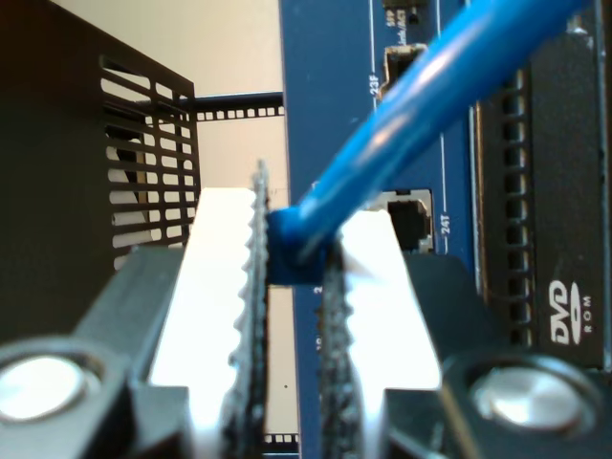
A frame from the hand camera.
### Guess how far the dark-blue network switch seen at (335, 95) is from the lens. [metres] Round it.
0.14 m

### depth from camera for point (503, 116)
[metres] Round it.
0.13 m

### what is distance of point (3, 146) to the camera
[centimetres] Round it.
28 cm

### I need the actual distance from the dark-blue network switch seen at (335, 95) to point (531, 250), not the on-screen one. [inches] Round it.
2 in

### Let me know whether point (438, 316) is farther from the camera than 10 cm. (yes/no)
No

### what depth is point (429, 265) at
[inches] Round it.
4 in

